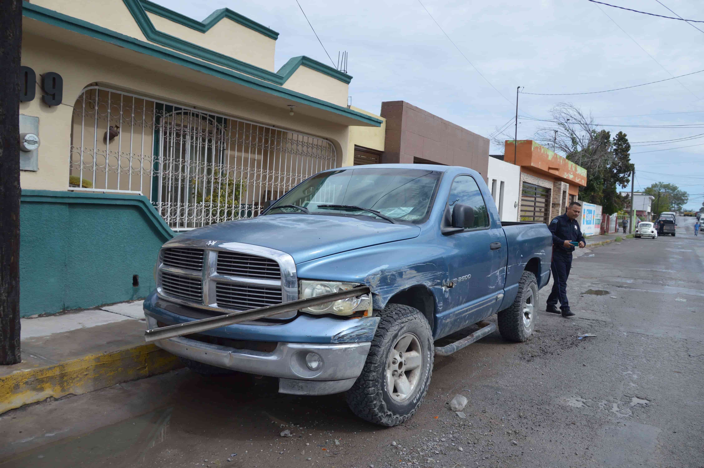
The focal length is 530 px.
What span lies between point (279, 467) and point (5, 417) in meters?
2.09

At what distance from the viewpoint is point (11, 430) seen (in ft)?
11.4

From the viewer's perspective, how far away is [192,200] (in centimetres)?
812

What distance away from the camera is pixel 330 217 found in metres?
4.25

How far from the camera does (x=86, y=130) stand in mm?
6859

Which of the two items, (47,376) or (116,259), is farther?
(116,259)

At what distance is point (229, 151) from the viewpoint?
864 cm

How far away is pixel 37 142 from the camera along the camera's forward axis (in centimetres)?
564

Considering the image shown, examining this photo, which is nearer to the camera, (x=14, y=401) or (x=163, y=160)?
(x=14, y=401)

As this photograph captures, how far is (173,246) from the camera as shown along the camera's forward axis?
377 centimetres

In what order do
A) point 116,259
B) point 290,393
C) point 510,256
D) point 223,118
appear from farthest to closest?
point 223,118, point 116,259, point 510,256, point 290,393

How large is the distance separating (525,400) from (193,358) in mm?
2653

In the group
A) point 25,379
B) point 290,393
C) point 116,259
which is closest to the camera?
point 290,393

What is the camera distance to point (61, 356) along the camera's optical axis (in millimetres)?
4305

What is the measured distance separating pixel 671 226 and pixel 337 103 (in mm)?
55664

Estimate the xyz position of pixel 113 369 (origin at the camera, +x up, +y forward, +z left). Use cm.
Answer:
(-114, 443, 201)

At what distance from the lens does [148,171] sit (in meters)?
7.42

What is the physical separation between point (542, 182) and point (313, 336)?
26732 millimetres

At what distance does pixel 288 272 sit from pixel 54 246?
12.8 ft

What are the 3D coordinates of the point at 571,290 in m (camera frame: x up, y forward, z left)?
(-1.15, 10.73, -4.49)

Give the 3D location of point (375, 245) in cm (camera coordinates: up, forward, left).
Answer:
(-8, 362, -16)

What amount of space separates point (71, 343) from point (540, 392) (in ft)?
13.6

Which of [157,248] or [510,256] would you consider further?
[157,248]
